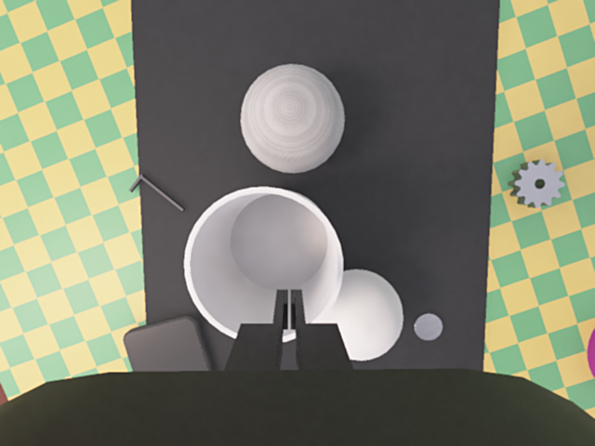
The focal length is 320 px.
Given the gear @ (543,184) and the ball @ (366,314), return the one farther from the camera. The gear is deeper.
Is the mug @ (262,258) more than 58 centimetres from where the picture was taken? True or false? False
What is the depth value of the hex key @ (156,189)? Roughly 27.7 centimetres from the viewpoint.
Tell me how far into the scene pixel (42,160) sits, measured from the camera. It's 28.3 centimetres away.
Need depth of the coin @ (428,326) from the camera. I'd estimate 28.0 centimetres.
